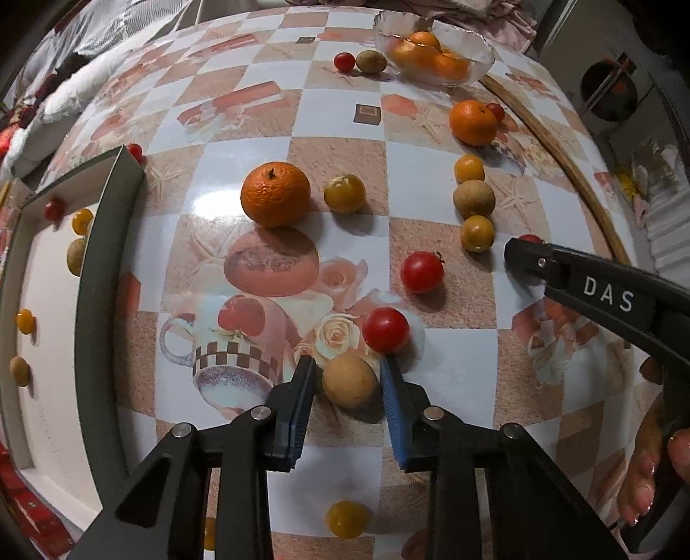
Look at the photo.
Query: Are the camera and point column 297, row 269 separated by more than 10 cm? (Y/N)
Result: Y
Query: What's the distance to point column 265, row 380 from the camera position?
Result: 12.4 cm
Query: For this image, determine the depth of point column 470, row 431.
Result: 6.4 cm
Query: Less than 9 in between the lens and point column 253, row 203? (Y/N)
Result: Y
